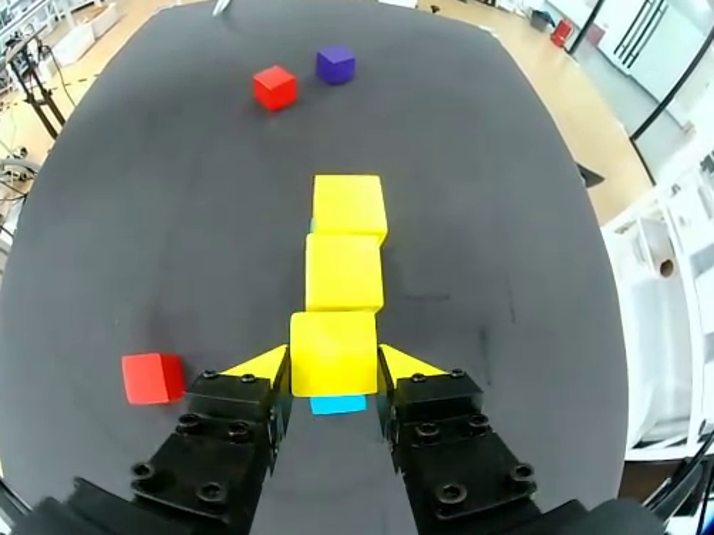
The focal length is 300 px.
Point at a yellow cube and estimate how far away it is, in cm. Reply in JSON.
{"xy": [333, 343], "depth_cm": 9.9}
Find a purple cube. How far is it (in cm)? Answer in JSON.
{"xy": [333, 59], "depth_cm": 27.3}
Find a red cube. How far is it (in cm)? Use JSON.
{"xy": [154, 374], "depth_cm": 13.4}
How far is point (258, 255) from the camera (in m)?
0.203
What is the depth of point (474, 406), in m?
0.070
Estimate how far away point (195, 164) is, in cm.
23.0
